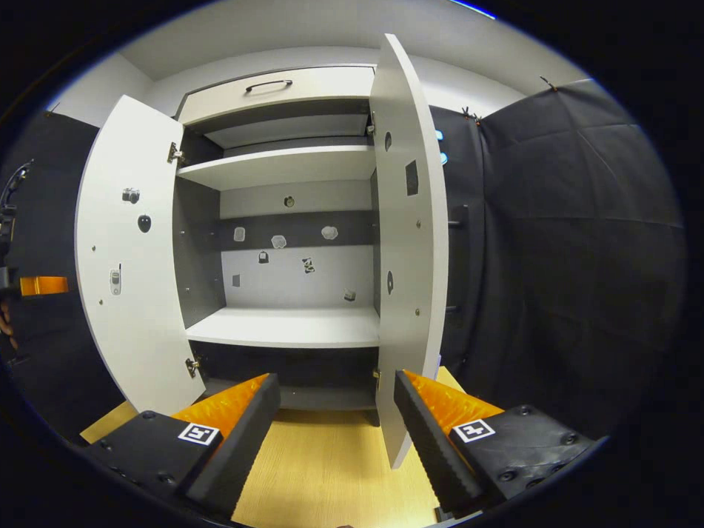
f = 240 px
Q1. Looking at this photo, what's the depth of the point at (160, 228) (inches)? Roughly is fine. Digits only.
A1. 15

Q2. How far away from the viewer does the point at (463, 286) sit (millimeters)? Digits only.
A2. 936

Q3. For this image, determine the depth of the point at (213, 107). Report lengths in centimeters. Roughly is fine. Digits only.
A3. 39

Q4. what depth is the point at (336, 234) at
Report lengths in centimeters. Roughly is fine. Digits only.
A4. 71

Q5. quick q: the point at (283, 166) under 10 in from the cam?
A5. No

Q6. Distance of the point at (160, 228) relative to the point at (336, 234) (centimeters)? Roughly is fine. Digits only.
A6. 49

